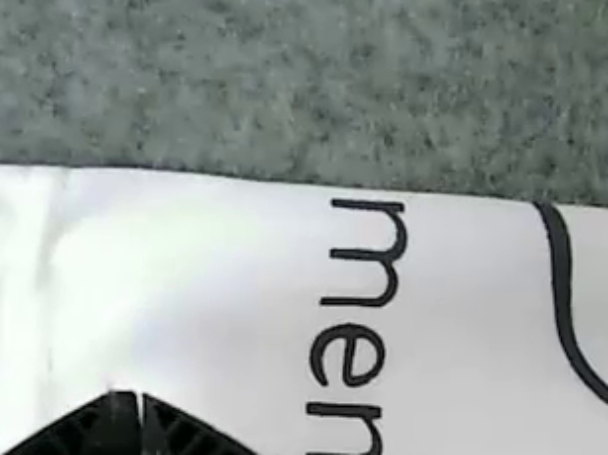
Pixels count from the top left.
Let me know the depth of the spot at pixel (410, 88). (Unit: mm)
182 millimetres.
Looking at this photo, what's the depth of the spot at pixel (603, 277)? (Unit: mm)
It's about 175 millimetres away.
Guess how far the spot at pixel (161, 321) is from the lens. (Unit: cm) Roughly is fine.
That's 16 centimetres.
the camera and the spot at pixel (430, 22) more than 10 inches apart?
nope
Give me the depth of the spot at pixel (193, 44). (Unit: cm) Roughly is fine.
I'd estimate 18 centimetres.
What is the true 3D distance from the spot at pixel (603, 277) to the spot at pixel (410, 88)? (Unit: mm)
approx 50 millimetres
